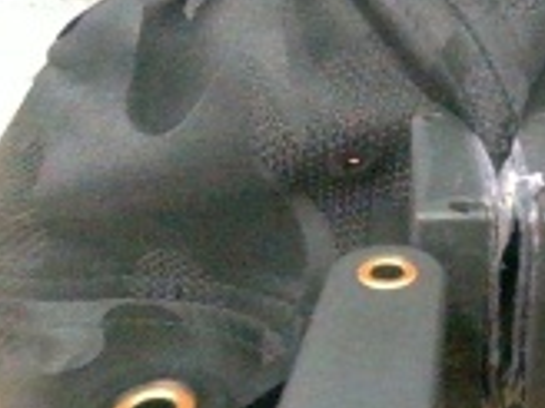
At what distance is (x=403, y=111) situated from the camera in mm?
115

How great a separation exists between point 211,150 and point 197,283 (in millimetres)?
24

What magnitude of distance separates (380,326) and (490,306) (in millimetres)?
23

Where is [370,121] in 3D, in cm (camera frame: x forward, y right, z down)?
(11.5, 1.6, -1.3)

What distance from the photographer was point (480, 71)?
110 mm

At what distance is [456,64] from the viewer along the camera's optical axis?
111mm

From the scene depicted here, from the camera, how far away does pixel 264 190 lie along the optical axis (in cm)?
11.9

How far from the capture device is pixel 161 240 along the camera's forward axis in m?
0.127

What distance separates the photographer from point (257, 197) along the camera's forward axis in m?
0.120

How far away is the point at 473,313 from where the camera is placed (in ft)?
0.281

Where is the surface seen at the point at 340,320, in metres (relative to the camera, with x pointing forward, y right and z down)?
(0.070, 0.007, 0.011)

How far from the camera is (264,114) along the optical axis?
4.64 inches

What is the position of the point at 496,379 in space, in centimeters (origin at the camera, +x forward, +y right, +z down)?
(8.8, 2.8, 2.2)

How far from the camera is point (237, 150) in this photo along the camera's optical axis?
11.7 centimetres
